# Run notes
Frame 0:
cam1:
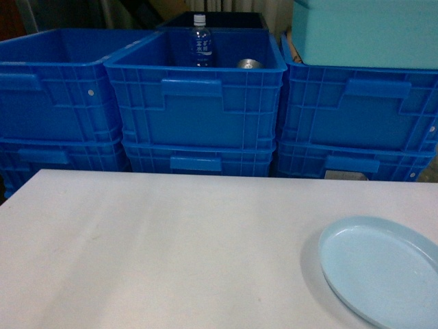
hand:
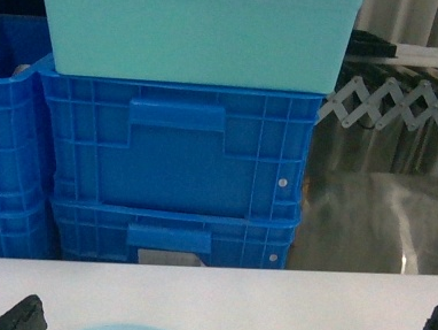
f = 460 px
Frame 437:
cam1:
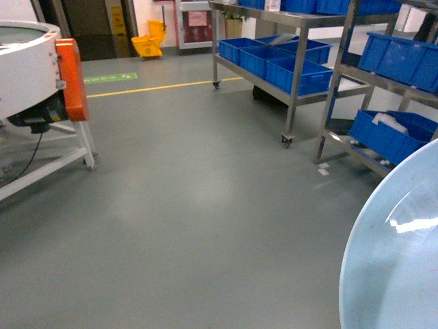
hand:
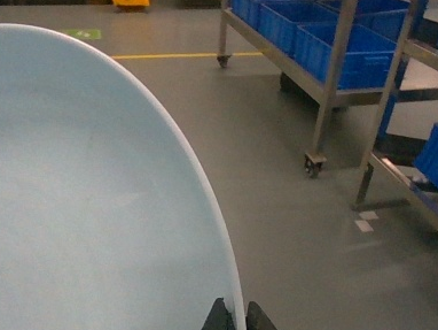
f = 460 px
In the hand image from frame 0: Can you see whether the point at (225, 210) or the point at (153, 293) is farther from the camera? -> The point at (225, 210).
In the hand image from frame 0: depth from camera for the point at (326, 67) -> 495 millimeters.
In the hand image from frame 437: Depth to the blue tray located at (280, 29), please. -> 2451 millimeters.
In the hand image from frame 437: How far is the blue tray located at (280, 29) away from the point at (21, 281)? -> 2463 millimeters.
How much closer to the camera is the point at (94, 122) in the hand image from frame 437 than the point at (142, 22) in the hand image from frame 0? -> 341 millimeters.
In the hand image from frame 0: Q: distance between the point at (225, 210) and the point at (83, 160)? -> 182 millimeters.
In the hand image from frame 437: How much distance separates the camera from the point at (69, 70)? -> 124 millimeters.
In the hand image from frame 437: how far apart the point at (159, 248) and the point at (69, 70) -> 54 millimeters.
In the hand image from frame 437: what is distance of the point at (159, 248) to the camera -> 115 millimeters.
